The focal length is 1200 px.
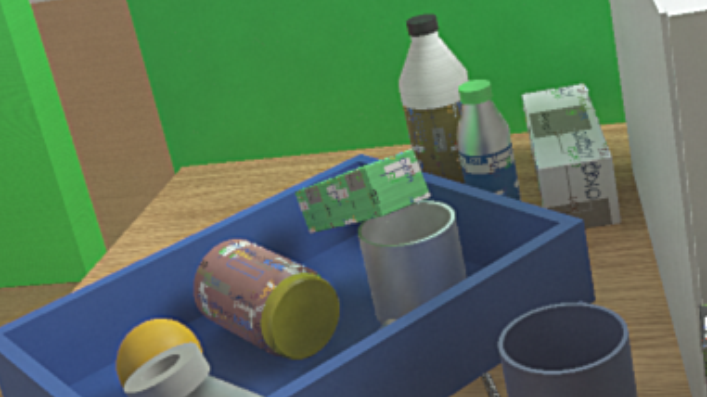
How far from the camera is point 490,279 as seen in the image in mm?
912

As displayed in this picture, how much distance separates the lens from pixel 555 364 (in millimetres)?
847

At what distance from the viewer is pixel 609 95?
1312mm

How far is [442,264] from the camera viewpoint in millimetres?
985

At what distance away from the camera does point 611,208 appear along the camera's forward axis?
3.609ft

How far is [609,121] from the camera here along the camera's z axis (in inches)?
52.18

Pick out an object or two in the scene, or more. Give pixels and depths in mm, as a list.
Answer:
- mug (414,262): 976 mm
- jar (266,299): 973 mm

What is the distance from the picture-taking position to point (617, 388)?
769mm

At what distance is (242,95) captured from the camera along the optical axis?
4.660 feet
